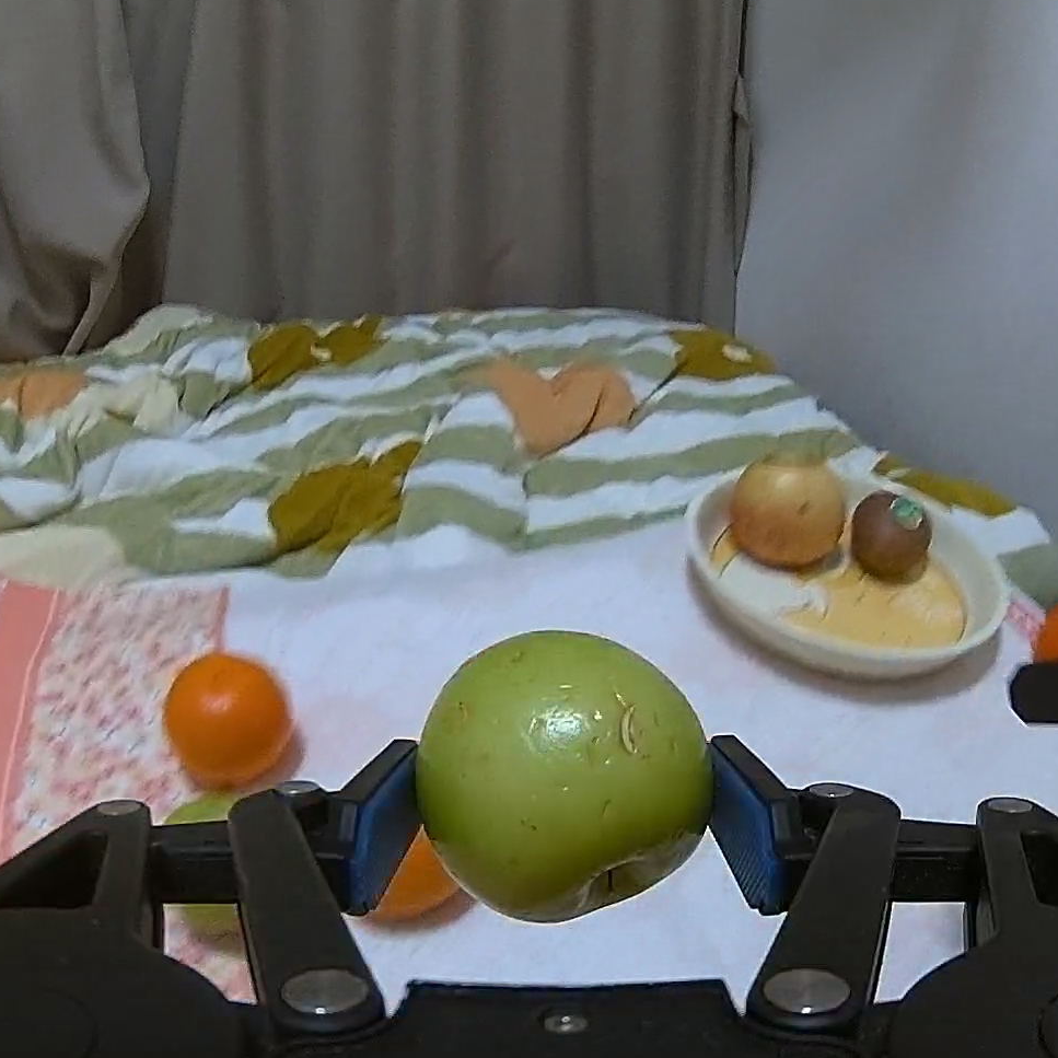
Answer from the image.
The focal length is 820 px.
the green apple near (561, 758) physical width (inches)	2
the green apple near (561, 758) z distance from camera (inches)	5
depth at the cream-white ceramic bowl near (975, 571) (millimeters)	472
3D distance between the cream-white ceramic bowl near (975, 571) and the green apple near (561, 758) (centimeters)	44
